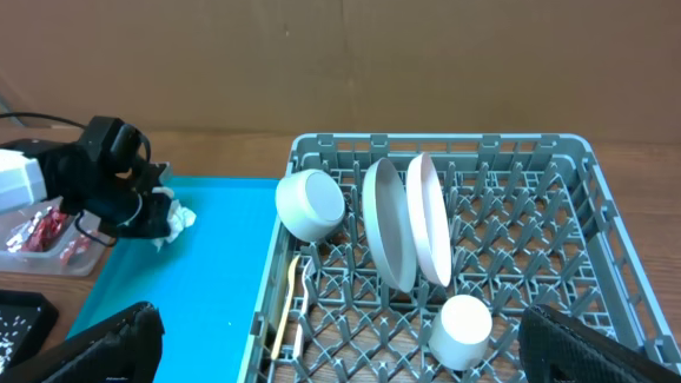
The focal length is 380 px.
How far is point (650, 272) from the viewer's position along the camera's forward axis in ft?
1.864

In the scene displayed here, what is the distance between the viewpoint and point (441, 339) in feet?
1.507

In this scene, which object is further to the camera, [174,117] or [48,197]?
[174,117]

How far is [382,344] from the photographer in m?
0.532

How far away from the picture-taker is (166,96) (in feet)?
2.653

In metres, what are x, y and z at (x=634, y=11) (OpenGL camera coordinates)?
(0.424, 0.260, -0.541)

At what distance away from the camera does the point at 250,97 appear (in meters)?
0.775

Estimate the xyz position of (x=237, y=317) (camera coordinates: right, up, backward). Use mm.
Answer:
(-158, -193, -587)

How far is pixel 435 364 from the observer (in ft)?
1.683

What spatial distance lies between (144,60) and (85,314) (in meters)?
0.475

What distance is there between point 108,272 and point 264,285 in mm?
332

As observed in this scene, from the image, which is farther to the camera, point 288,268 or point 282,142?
point 282,142

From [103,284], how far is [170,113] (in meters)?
0.392

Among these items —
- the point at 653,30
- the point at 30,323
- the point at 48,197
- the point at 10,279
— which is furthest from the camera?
the point at 10,279

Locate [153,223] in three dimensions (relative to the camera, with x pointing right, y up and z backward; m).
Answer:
(-0.285, -0.048, -0.581)

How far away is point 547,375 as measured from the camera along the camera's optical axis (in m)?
0.085

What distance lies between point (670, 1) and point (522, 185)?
0.327m

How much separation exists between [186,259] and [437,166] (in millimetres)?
470

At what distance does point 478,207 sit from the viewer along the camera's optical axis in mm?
663

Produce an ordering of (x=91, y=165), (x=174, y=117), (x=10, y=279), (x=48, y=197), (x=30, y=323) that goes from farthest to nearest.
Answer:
1. (x=174, y=117)
2. (x=10, y=279)
3. (x=30, y=323)
4. (x=91, y=165)
5. (x=48, y=197)

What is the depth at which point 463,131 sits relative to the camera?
764mm

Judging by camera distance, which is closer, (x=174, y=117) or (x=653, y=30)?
(x=653, y=30)

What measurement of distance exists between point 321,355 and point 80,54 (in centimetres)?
74.6
